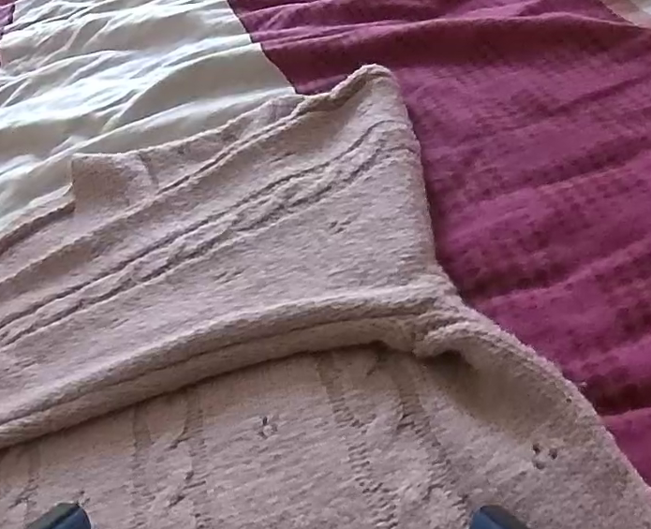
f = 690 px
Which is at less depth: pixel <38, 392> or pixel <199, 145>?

pixel <38, 392>

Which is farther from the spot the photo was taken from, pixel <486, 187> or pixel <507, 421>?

pixel <486, 187>

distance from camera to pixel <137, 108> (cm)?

~47.3 cm

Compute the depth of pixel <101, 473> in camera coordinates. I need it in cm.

~22.2 cm

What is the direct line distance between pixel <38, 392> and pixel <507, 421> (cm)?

~18.0 cm

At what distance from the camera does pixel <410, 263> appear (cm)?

~22.9 cm

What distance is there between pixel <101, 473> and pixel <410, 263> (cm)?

~12.6 cm

